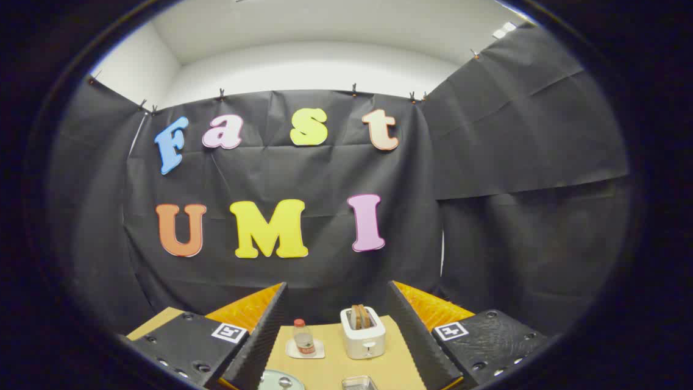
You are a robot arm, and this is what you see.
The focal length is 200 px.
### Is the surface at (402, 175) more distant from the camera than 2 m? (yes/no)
no

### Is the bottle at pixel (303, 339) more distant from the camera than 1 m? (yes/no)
no

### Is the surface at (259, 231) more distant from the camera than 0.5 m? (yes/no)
yes

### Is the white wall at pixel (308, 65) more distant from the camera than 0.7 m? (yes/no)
yes

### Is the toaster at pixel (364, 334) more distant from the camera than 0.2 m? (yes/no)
yes

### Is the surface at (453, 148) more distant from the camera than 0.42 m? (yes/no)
yes

